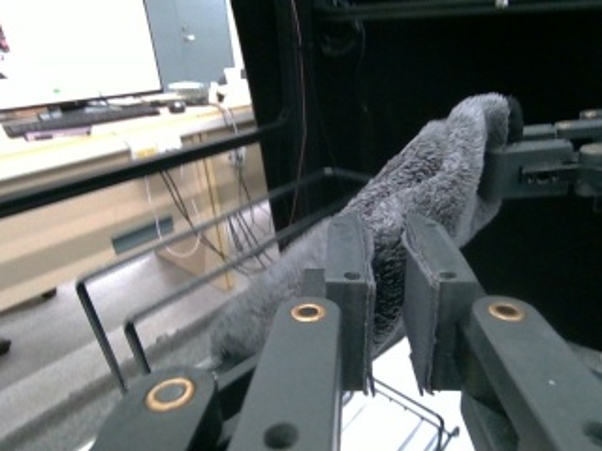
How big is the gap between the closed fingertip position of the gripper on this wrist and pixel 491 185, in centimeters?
9.7

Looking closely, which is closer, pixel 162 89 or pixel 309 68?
pixel 309 68

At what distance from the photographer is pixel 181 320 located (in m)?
1.62

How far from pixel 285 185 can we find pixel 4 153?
0.78m

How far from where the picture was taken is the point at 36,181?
1160mm

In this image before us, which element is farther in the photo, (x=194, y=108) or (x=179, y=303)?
(x=179, y=303)

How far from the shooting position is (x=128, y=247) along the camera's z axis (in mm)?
1427

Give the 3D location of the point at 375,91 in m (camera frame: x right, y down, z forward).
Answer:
(0.238, -0.429, 1.284)

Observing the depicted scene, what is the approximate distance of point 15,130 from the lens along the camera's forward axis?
1.28 meters

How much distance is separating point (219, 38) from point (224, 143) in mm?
3994

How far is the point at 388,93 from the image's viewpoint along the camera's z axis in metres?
1.25

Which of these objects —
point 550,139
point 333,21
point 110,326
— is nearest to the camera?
point 550,139

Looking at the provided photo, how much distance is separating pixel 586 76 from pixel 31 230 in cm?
148.5

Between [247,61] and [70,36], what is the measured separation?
0.66 m

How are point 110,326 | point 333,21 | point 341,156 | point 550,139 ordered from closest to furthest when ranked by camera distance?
1. point 550,139
2. point 333,21
3. point 341,156
4. point 110,326

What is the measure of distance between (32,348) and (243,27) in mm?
1338

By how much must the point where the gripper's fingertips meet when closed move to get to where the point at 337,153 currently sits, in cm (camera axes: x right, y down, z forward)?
(11.2, -26.4, 133.0)

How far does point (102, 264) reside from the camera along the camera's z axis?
4.535 ft

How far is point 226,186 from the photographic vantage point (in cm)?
164.5

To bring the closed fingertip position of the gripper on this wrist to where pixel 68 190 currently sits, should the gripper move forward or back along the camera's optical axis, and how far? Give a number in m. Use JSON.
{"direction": "forward", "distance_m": 0.817}

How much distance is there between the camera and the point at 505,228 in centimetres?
107.6

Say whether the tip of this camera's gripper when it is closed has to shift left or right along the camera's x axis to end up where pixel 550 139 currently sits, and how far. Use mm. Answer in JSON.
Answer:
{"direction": "right", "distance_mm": 94}

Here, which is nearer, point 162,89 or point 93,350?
point 93,350

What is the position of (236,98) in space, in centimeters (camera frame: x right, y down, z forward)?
(-25.4, -50.6, 165.3)

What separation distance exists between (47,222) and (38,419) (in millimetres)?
579

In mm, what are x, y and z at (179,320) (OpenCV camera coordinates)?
(-463, 366, 1623)

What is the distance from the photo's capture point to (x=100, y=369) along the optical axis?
4.656ft
